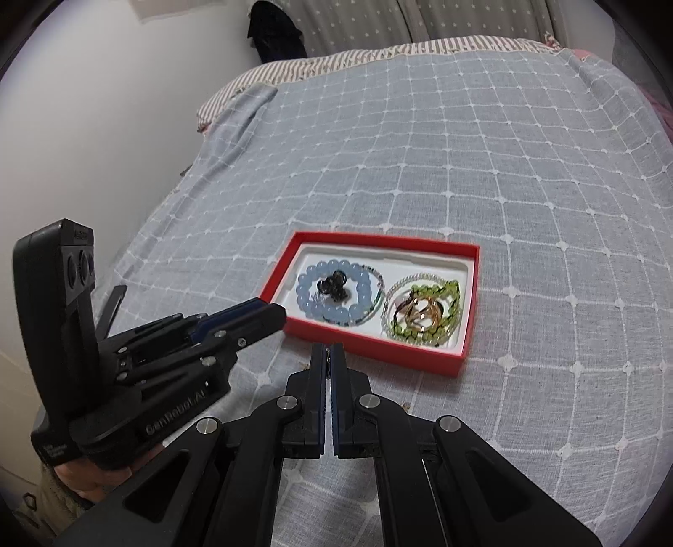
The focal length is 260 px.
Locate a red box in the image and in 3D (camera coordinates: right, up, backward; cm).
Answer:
[420,356], at (6.2, -5.0, -16.6)

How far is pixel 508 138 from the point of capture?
0.342 m

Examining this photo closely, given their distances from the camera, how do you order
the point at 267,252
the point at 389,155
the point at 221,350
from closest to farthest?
the point at 221,350 < the point at 267,252 < the point at 389,155

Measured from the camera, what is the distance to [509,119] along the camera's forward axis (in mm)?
360

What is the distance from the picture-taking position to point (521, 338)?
0.578ft

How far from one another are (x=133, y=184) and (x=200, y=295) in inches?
57.69

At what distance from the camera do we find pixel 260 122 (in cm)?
73.0

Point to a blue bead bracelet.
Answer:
(313,307)

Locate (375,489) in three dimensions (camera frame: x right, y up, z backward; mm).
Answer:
(35, -159, -151)

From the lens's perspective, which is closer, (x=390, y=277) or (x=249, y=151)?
(x=390, y=277)

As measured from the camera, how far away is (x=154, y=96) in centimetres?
109.5

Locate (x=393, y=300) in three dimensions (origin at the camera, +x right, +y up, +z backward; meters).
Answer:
(0.052, -0.013, -0.206)

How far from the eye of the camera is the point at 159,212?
67.6cm

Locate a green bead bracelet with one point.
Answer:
[424, 333]

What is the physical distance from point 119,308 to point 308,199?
0.515 m

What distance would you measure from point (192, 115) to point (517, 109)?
6.403 ft

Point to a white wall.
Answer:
(106, 126)

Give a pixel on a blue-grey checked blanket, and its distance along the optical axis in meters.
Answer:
(463,169), 0.325 meters

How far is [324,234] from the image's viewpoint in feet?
0.832

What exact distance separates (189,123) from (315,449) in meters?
2.051

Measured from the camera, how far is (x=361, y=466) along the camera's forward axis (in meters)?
0.167

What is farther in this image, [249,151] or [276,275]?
[249,151]
